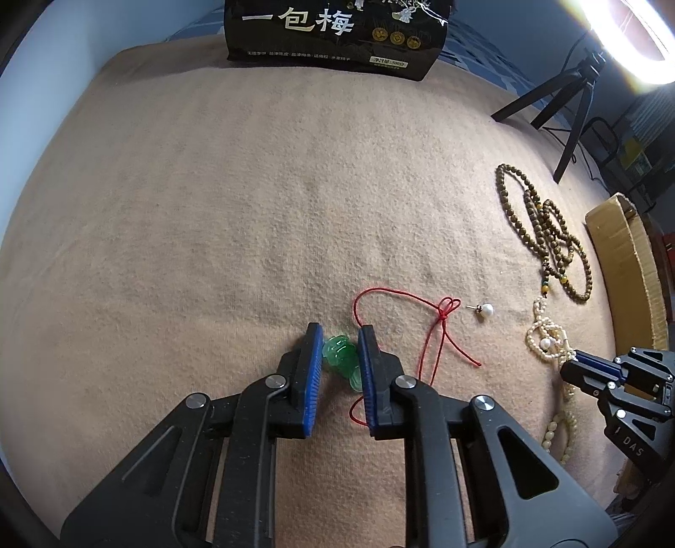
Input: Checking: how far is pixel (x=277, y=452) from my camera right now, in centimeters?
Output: 9.8 cm
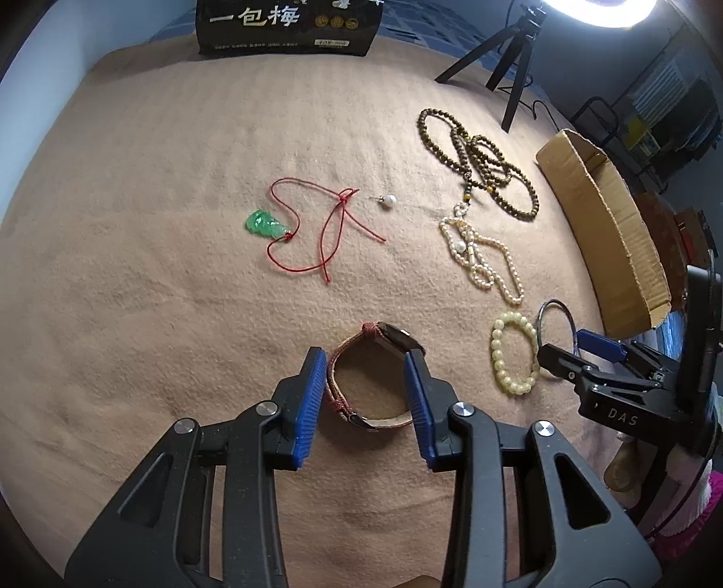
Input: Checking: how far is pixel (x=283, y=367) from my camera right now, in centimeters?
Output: 14.4 cm
